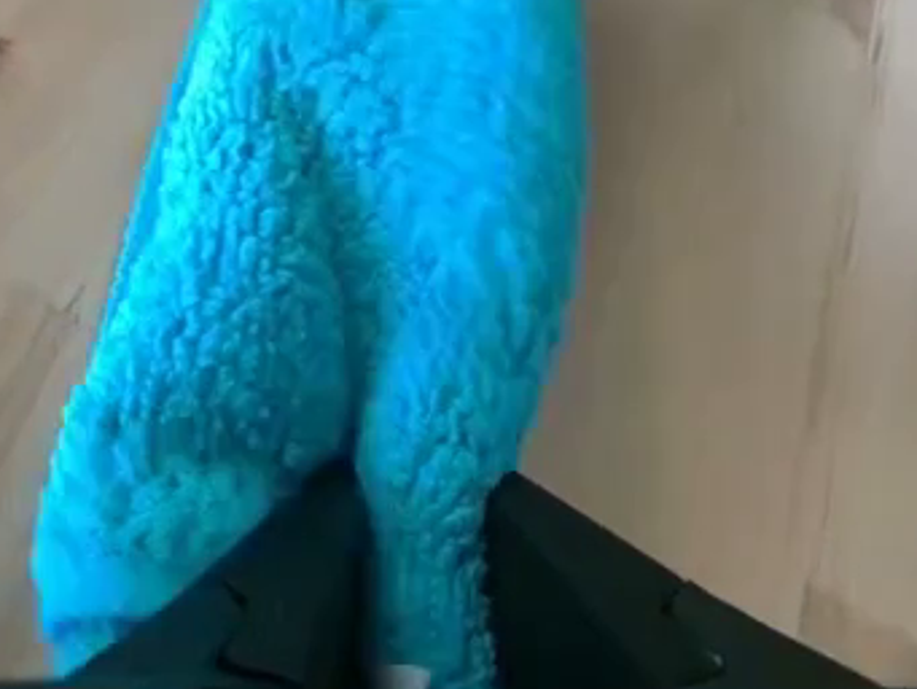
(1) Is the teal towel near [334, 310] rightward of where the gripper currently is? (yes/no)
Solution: No
